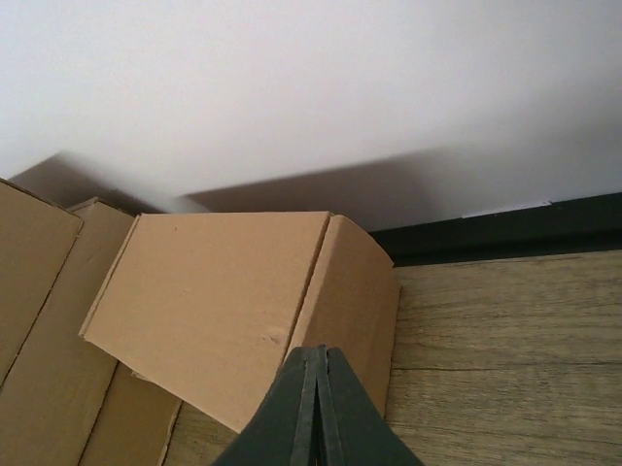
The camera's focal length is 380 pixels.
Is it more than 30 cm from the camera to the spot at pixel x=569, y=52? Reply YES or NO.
NO
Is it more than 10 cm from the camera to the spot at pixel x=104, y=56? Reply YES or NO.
YES
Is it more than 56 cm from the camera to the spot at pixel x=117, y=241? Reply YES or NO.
NO
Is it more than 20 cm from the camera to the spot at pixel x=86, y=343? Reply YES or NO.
YES
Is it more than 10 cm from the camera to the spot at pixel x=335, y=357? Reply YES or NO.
NO
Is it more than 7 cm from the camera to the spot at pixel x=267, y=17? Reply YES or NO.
YES
